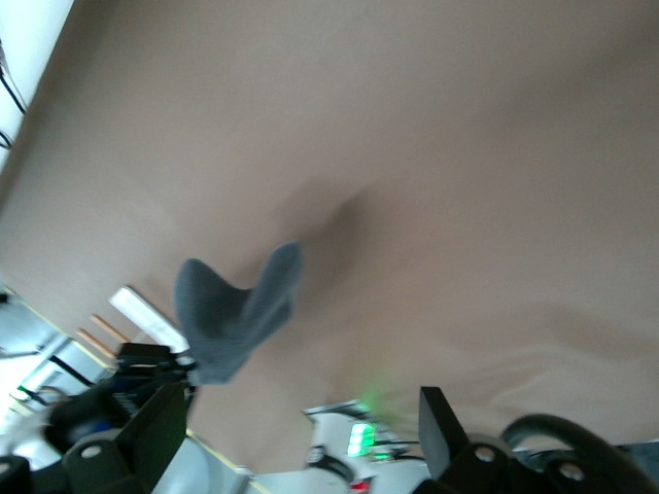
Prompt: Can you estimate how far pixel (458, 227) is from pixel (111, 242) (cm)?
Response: 77.4 cm

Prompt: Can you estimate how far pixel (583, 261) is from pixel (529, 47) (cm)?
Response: 31.7 cm

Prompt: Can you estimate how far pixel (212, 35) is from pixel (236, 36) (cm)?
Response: 3.8 cm

